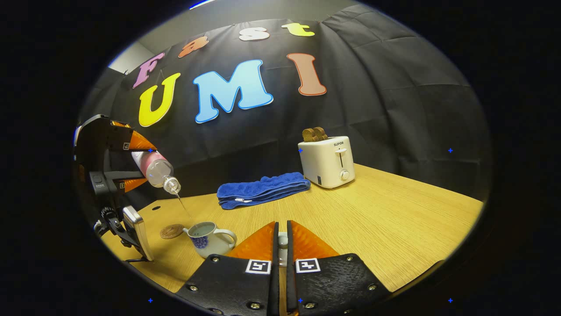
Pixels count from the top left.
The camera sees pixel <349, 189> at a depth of 37 cm.
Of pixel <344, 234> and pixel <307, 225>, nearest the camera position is pixel <344, 234>.
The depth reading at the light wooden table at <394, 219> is 18 cm.
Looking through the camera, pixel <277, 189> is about 46 cm away.
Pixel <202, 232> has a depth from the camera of 21 cm.
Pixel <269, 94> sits 58 cm from the camera.
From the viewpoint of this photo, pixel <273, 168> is 64 cm away.
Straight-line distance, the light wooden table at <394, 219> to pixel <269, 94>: 67 cm.
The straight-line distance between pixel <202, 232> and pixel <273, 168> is 47 cm.
